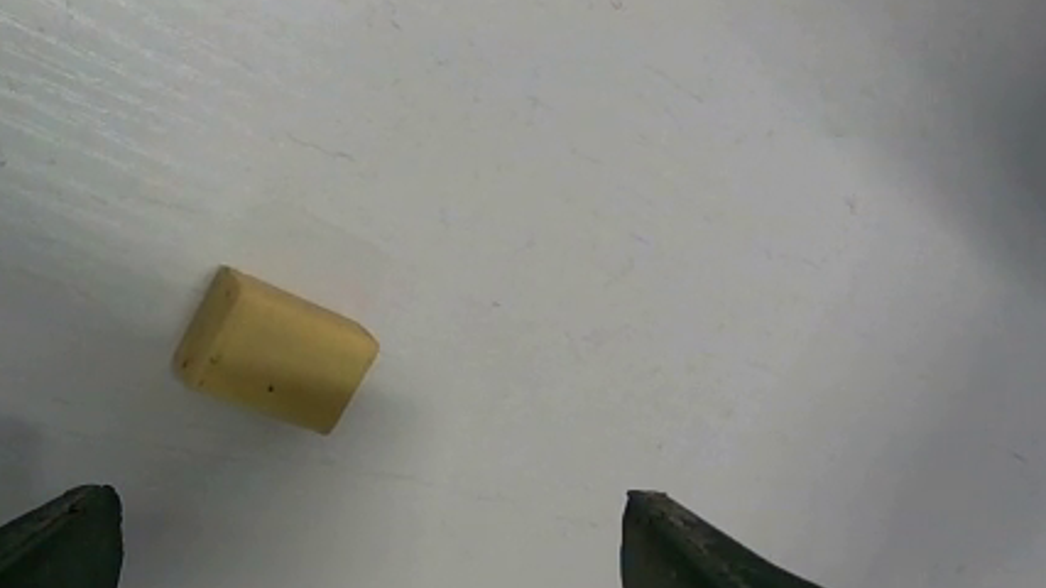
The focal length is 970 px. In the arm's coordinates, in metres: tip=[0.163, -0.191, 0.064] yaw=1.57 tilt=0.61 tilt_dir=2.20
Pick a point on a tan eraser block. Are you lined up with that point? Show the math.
Tan eraser block: pixel (263, 349)
Spot straight below the gripper: (267, 393)
Error right in the image ≈ 0.000 m
Error up in the image ≈ 0.009 m
Image right, in the arm's axes = (cos(yaw), sin(yaw)) = (cos(1.57), sin(1.57)) = (0.001, 1.000)
Image up, in the arm's axes = (-sin(yaw), cos(yaw)) = (-1.000, 0.001)
Move = error right · image right + error up · image up = 0.000 · (0.001, 1.000) + 0.009 · (-1.000, 0.001) = (-0.009, 0.000) m
Target = tip + move = (0.163, -0.191) + (-0.009, 0.000) = (0.154, -0.191) m
Length of the move = √((-0.009)² + 0.000²) = 0.009 m
Lined up (within 0.02 m)? 0.009 < 0.02, so yes
